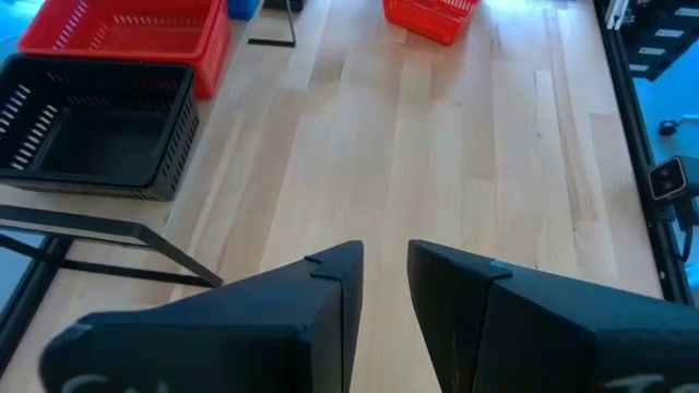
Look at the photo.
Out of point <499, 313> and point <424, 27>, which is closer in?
In this photo, of point <499, 313> and point <424, 27>, the one closer to the camera is point <499, 313>.
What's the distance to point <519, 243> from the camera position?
Point <519, 243> is at a depth of 45.1 centimeters.
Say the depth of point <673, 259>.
From the viewpoint of this photo, point <673, 259> is 43.1 centimeters away.
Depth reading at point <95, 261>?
Point <95, 261> appears at a camera distance of 43.2 centimeters.
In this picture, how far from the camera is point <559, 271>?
The distance between the camera and point <559, 271> comes out to 43.7 centimeters.
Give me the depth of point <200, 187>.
From the lens, point <200, 187> is about 48.1 centimeters away.
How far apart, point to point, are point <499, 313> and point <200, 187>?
The estimated distance from point <200, 187> to point <499, 313> is 48.2 centimeters.
